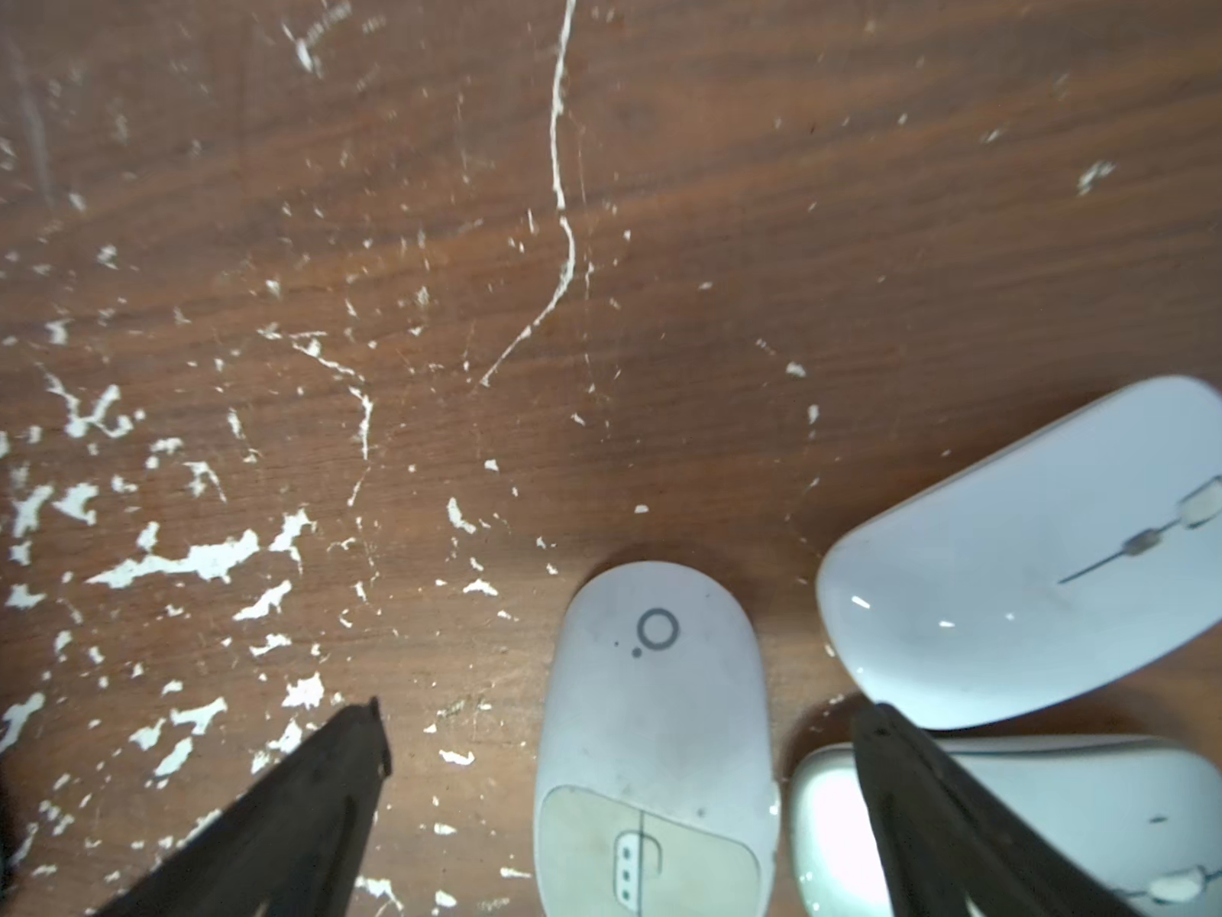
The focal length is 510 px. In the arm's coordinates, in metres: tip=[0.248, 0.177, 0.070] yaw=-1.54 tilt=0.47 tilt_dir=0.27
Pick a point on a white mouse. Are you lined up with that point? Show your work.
White mouse: at (654, 778)
Spot straight below the gripper: (627, 664)
Error right in the picture ~ 0.007 m
Error up in the picture ~ -0.021 m
Picture right, in the arm's axes = (cos(yaw), sin(yaw)) = (cos(-1.54), sin(-1.54)) = (0.031, -1.000)
Picture up, in the arm's axes = (-sin(yaw), cos(yaw)) = (1.000, 0.031)
Move = error right * picture right + error up * picture up = 0.007 * (0.031, -1.000) + (-0.021) * (1.000, 0.031) = (-0.021, -0.008) m
Target = tip + move = (0.248, 0.177) + (-0.021, -0.008) = (0.227, 0.169) m
Length of the move = sqrt((-0.021)**2 + (-0.008)**2) = 0.022 m
Lined up (within 0.02 m)? 0.022 >= 0.02, so no
